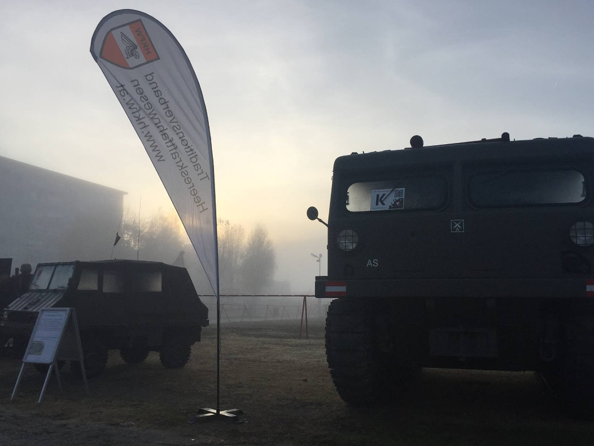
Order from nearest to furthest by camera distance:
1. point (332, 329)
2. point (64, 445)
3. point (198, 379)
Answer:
point (64, 445), point (332, 329), point (198, 379)

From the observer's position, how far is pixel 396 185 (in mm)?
6181

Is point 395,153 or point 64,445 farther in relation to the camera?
point 395,153

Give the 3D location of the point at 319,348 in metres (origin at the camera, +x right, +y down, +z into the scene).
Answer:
(0.59, 3.29, 14.02)

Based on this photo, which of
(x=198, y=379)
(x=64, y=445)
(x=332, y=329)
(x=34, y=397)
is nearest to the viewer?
(x=64, y=445)

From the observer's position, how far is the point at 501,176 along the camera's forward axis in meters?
5.80

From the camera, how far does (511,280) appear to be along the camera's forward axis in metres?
5.26

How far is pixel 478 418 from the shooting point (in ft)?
19.6

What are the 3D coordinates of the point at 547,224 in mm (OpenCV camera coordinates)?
(2537, 12, 5389)

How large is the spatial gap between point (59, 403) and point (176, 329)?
3100 millimetres

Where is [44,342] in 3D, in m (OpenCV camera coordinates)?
(-3.50, 1.65, 7.50)

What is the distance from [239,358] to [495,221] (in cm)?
754

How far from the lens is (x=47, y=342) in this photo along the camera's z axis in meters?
7.46

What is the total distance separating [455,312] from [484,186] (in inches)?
55.3

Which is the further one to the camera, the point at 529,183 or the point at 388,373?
the point at 388,373

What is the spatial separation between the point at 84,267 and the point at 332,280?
202 inches

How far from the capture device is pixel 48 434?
540 cm

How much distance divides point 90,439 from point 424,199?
4.23m

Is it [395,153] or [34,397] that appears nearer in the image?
[395,153]

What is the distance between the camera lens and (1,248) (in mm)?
50433

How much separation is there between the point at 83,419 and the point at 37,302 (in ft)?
12.1

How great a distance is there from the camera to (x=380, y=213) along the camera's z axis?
19.9 feet

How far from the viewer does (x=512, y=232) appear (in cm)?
547
